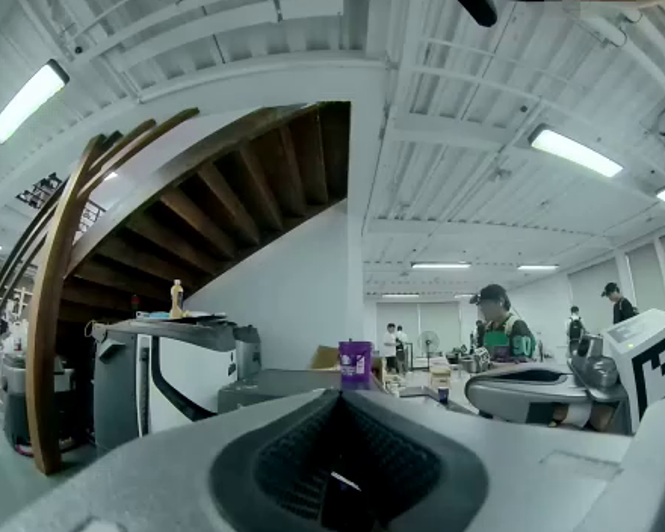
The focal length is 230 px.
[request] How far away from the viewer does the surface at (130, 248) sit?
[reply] It's about 52.5 inches away.
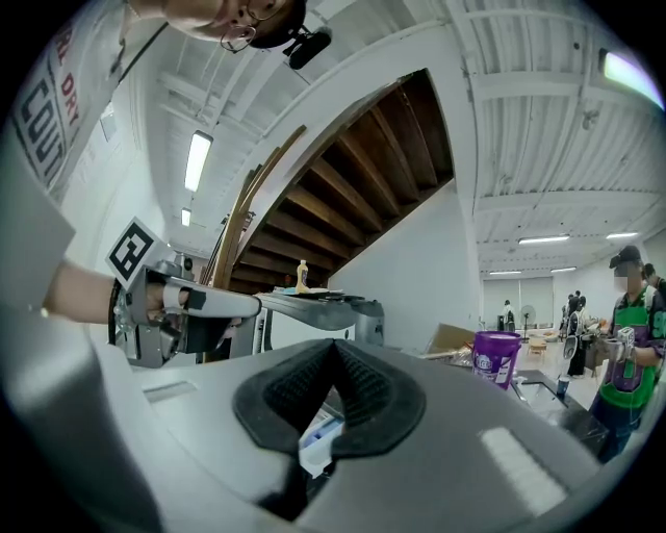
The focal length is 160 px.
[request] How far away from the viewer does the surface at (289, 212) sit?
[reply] It's about 52.7 inches away.
